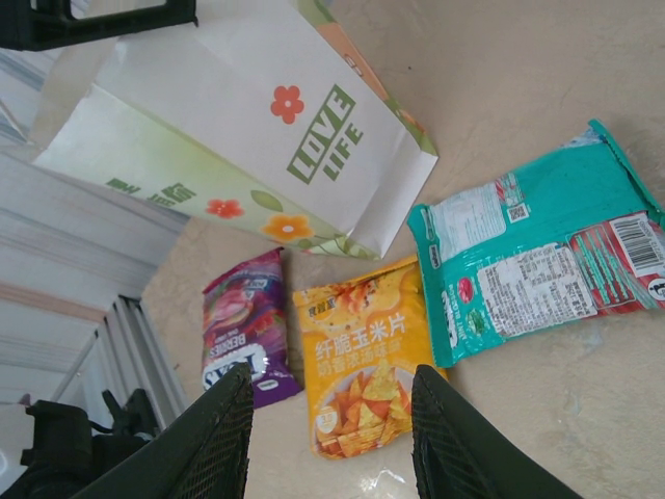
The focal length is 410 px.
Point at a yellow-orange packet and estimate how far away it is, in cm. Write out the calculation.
Pixel: (364, 324)
Edges: (354, 279), (378, 446)
Size in the image = √((378 − 354)² + (446 − 279)²) = 169 px
Actual size ≈ 13.2 cm
Distance = focal length × actual size ÷ size in the image = 410 × 13.2 ÷ 169 = 32.0 cm
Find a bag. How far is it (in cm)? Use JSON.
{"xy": [234, 120], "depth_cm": 25.4}
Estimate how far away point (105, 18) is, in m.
0.196
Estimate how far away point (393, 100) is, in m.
0.346
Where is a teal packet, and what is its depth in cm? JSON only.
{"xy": [553, 244], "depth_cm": 25.3}
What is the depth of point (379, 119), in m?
0.324
